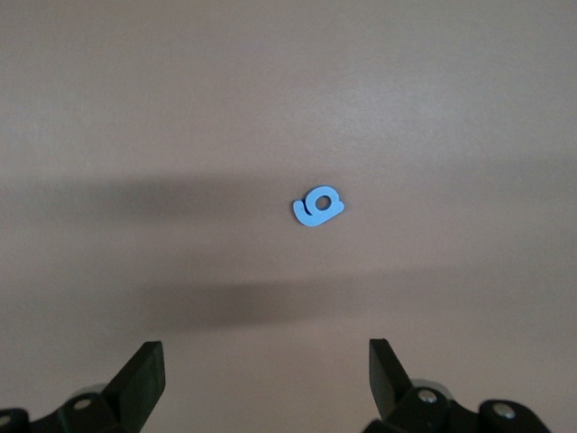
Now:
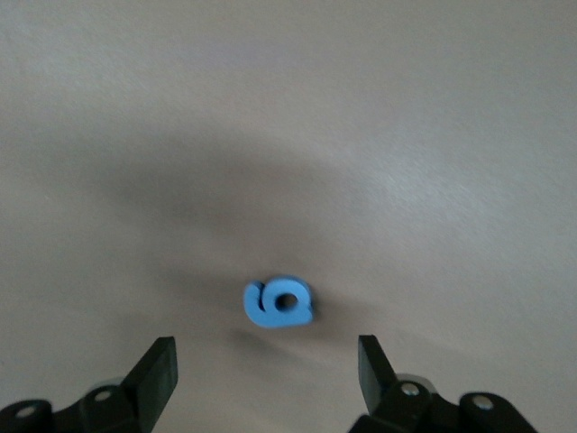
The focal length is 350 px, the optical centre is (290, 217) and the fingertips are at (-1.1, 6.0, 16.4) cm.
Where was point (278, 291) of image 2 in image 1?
[315, 197]
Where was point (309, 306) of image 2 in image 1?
[339, 199]
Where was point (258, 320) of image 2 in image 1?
[309, 222]
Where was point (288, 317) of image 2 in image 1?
[328, 212]
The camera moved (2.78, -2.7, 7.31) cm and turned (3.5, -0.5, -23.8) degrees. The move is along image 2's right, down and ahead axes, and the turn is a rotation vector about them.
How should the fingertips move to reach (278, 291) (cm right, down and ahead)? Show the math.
Same point in image 1: (315, 197)
Lens distortion: small
With the camera's turn undone = (315, 197) rotated by (-3.5, 0.5, 23.8) degrees = (320, 230)
Disparity in y = 230 - 291 = -61 px
Pixels from centre = 230 - 217 = 13 px
Depth = (focal length * move down - pixels from centre * move ahead) / disparity = (350 * (-2.7) - 13 * 7.31) / (-61) = (-945 - 95.03) / (-61) = -1040.03 / (-61) = 17.0 cm
Right of the camera = (x - centre x) * depth / focal length = (278 - 290) * 17.0 / 350 = -0.6 cm
Down from the camera = (y - centre y) * depth / focal length = (291 - 217) * 17.0 / 350 = 3.6 cm
From the fingertips = (right, down, depth) - fingertips = (-0.6, 3.6, 17.0) - (-1.1, 6.0, 16.4) = (0.5, -2.4, 0.6) cm
Is that point where the fingertips would close? no
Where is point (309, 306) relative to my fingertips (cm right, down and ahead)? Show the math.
Same point in image 1: (339, 199)
Lens distortion: small
With the camera's turn undone = (339, 199) rotated by (-3.5, 0.5, 23.8) degrees = (341, 242)
Disparity in y = 242 - 306 = -64 px
Pixels from centre = 242 - 217 = 25 px
Depth = (focal length * move down - pixels from centre * move ahead) / disparity = (350 * (-2.7) - 25 * 7.31) / (-64) = (-945 - 182.75) / (-64) = -1127.75 / (-64) = 17.6 cm
Right of the camera = (x - centre x) * depth / focal length = (309 - 290) * 17.6 / 350 = 1.0 cm
Down from the camera = (y - centre y) * depth / focal length = (306 - 217) * 17.6 / 350 = 4.5 cm
From the fingertips = (right, down, depth) - fingertips = (1.0, 4.5, 17.6) - (-1.1, 6.0, 16.4) = (2.1, -1.5, 1.2) cm
Is that point where the fingertips would close? maybe
